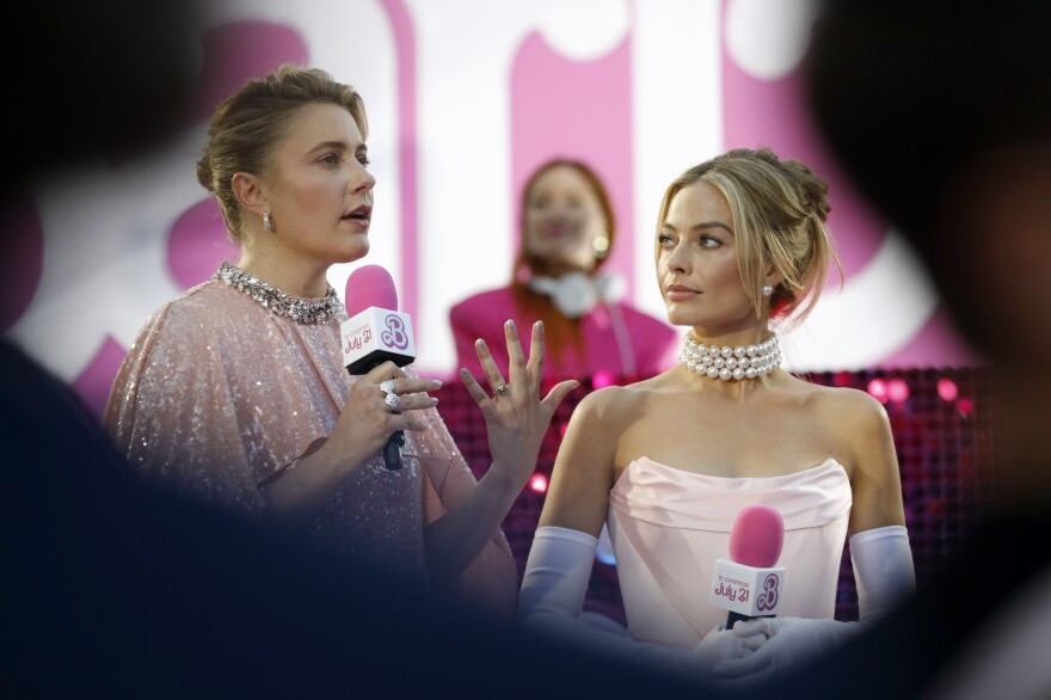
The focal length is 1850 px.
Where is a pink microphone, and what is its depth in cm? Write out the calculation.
Location: (375, 335)
Endpoints: (366, 265), (394, 468)
Apparent size = sqrt((394 - 366)^2 + (468 - 265)^2) = 205 px
Physical size: about 23.8 cm
Distance from the camera = focal length * physical size / apparent size = 1850 * 23.8 / 205 = 214.8 cm
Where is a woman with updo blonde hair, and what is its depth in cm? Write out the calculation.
Location: (726, 449)
Endpoints: (690, 671), (769, 152)
Apparent size = sqrt((769 - 690)^2 + (671 - 152)^2) = 525 px
Physical size: about 68.4 cm
Distance from the camera = focal length * physical size / apparent size = 1850 * 68.4 / 525 = 241.0 cm
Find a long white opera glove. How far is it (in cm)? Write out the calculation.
Location: (566, 607)
Endpoints: (526, 569), (710, 669)
Apparent size = sqrt((710 - 526)^2 + (669 - 569)^2) = 209 px
Physical size: about 26.0 cm
Distance from the camera = focal length * physical size / apparent size = 1850 * 26.0 / 209 = 230.1 cm
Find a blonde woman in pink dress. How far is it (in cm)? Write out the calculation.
Location: (292, 381)
Endpoints: (210, 128), (506, 615)
Apparent size = sqrt((506 - 210)^2 + (615 - 128)^2) = 570 px
Physical size: about 71.9 cm
Distance from the camera = focal length * physical size / apparent size = 1850 * 71.9 / 570 = 233.4 cm
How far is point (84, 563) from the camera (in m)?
1.473
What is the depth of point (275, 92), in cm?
239.9
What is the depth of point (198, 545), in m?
1.449
